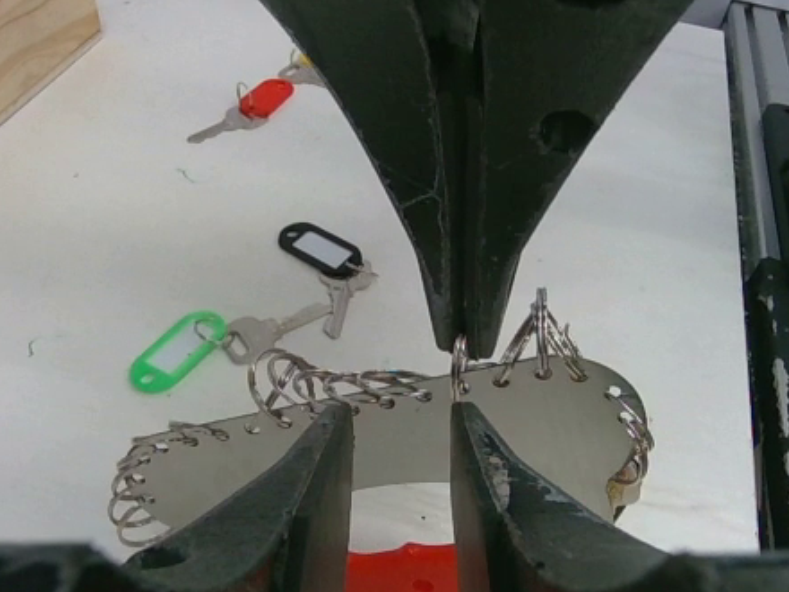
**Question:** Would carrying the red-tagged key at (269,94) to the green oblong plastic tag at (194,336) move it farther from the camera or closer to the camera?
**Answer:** Closer.

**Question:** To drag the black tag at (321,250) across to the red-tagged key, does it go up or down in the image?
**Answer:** Up.

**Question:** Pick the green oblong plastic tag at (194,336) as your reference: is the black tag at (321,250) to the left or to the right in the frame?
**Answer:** Right.

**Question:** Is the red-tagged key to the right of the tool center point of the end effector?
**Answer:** Nope.

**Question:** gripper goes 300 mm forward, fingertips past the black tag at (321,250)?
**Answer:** Yep.

